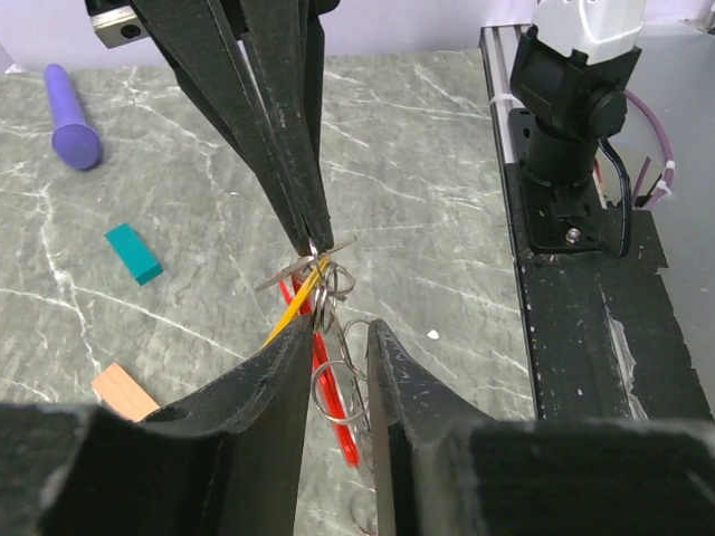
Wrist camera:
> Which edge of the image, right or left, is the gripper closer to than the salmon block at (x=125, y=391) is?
Right
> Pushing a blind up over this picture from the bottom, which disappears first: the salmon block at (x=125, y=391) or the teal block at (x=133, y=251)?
The salmon block
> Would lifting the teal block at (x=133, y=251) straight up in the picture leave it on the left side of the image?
Yes
